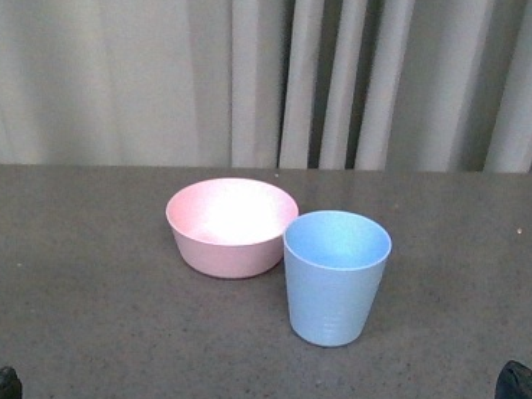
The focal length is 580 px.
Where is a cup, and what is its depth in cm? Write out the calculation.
Location: (339, 251)
Endpoints: (338, 211), (338, 344)
Span in the image = 344 - 211 = 133 px
Actual span ≈ 10.3 cm
Distance = focal length × actual span / span in the image = 580 × 10.3 / 133 = 44.9 cm
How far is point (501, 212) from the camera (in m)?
0.612
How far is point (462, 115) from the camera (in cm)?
66.2
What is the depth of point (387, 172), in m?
0.699
